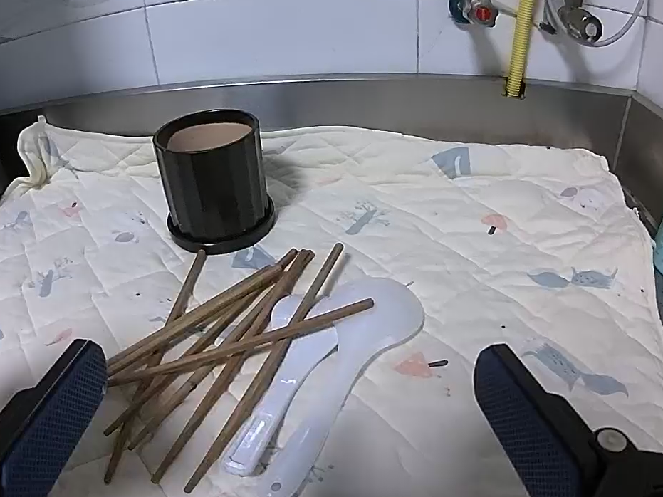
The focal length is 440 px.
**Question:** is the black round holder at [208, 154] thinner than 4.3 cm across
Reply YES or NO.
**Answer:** NO.

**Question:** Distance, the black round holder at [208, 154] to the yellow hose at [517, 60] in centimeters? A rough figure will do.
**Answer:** I'd say 38 cm.

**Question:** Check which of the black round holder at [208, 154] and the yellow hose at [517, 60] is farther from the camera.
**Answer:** Farther: the yellow hose

